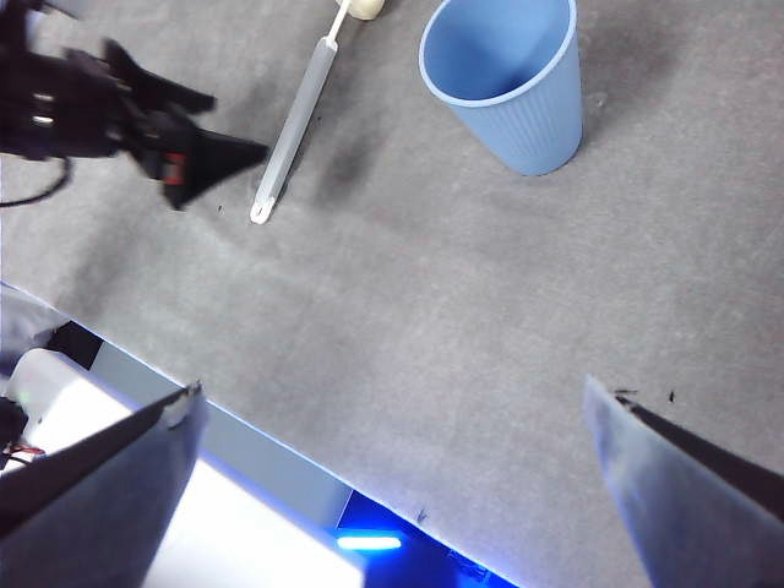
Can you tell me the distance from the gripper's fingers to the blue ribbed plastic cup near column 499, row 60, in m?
0.282m.
